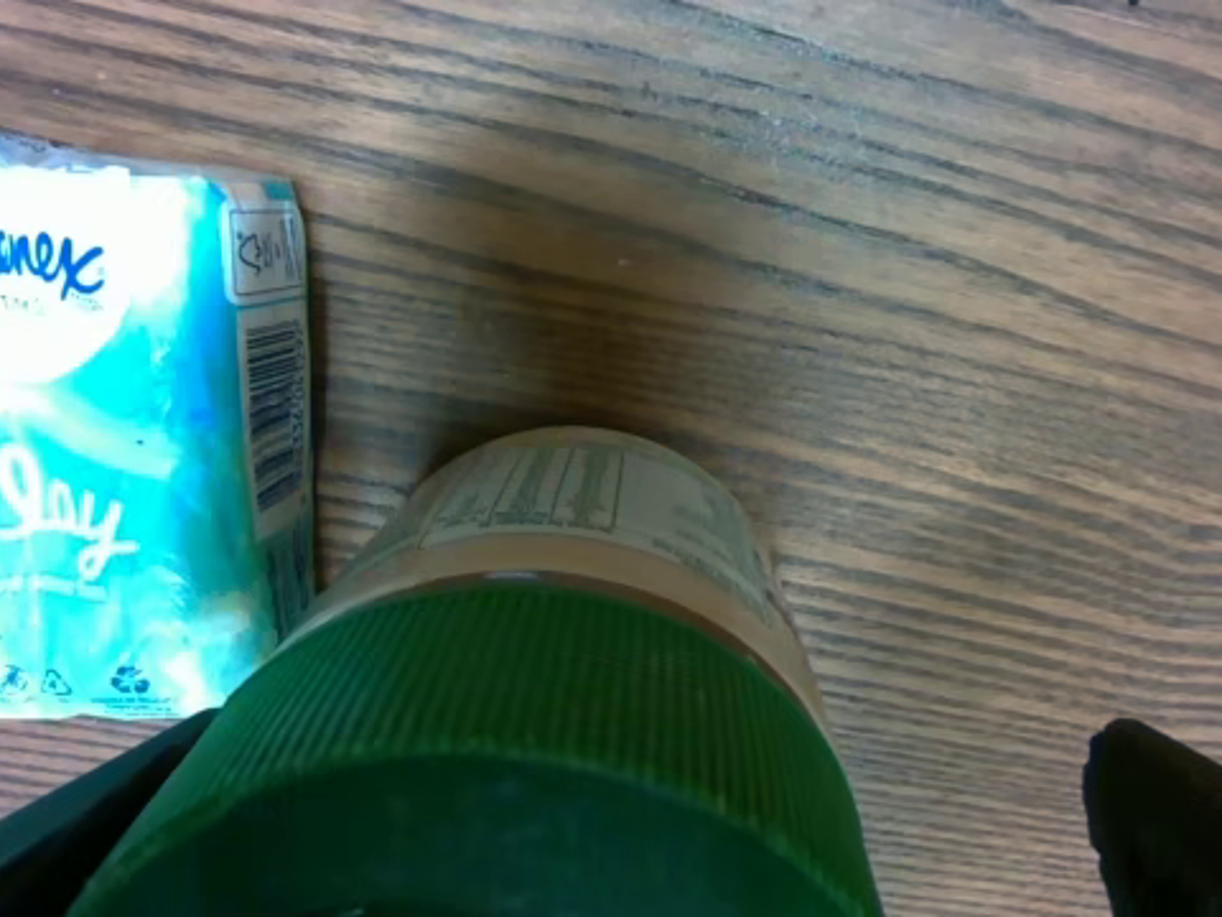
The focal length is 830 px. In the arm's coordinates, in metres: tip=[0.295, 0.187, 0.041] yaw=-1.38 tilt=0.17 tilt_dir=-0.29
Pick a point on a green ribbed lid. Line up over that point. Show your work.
Green ribbed lid: at (505, 752)
Where the gripper would land: (671, 582)
Gap right in the picture ≈ -0.016 m
Gap up in the picture ≈ 0.024 m (as if seen from straight overhead; perspective puts the point's pixel below the landing spot)
Picture right, in the arm's axes = (cos(yaw), sin(yaw)) = (cos(-1.38), sin(-1.38)) = (0.190, -0.982)
Picture up, in the arm's axes = (-sin(yaw), cos(yaw)) = (0.982, 0.190)
Move = gap right × picture right + gap up × picture up = -0.016 × (0.190, -0.982) + 0.024 × (0.982, 0.190) = (0.021, 0.020) m
Goal = tip + move = (0.295, 0.187) + (0.021, 0.020) = (0.316, 0.207) m
Length of the move = √(0.021² + 0.020²) = 0.029 m
Lined up to begin with (within 0.02 m)? 0.029 ≥ 0.02, so no
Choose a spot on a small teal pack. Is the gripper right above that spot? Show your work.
Small teal pack: at (98, 327)
Where the gripper would land: (671, 582)
Gap right in the picture ≈ -0.071 m
Gap up in the picture ≈ 0.047 m
Picture right, in the arm's axes = (cos(yaw), sin(yaw)) = (cos(-1.38), sin(-1.38)) = (0.190, -0.982)
Picture up, in the arm's axes = (-sin(yaw), cos(yaw)) = (0.982, 0.190)
Move = gap right × picture right + gap up × picture up = -0.071 × (0.190, -0.982) + 0.047 × (0.982, 0.190) = (0.033, 0.079) m
Goal = tip + move = (0.295, 0.187) + (0.033, 0.079) = (0.328, 0.266) m
Length of the move = √(0.033² + 0.079²) = 0.086 m
Lined up (within 0.02 m)? 0.086 ≥ 0.02, so no
